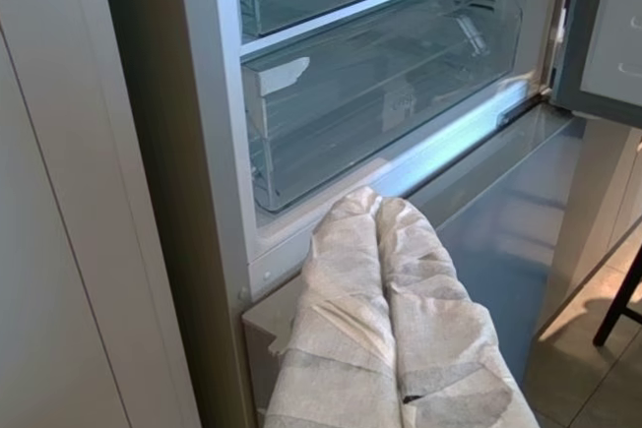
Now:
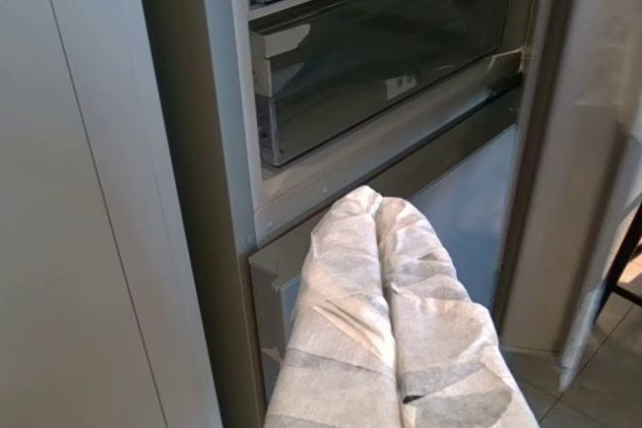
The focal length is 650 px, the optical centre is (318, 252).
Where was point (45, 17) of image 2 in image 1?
[2, 62]
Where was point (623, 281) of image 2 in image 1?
[633, 302]
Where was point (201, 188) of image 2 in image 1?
[188, 239]
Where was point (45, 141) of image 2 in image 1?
[5, 203]
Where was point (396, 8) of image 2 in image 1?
[402, 34]
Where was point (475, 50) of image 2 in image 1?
[484, 75]
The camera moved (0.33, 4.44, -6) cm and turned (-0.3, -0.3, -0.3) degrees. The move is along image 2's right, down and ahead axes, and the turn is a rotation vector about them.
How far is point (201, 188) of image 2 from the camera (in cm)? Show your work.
Same point in image 1: (188, 239)
Lens distortion: small
Without the rotation = (188, 239) rotated by (0.3, 0.3, 0.3) degrees = (192, 235)
Parallax in y = 235 - 188 = 47 px
Pixels from centre = 235 - 252 = -17 px
Depth = (focal length * move down - pixels from centre * move ahead) / parallax = (650 * 4.44 - (-17) * (-6)) / 47 = (2886 - 102) / 47 = 2784 / 47 = 59.2 cm
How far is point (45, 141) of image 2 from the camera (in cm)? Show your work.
Same point in image 1: (5, 203)
Lens distortion: small
Without the rotation = (5, 203) rotated by (0.3, 0.3, 0.3) degrees = (9, 198)
Parallax in y = 198 - 141 = 57 px
Pixels from centre = 198 - 252 = -54 px
Depth = (focal length * move down - pixels from centre * move ahead) / parallax = (650 * 4.44 - (-54) * (-6)) / 57 = (2886 - 324) / 57 = 2562 / 57 = 44.9 cm
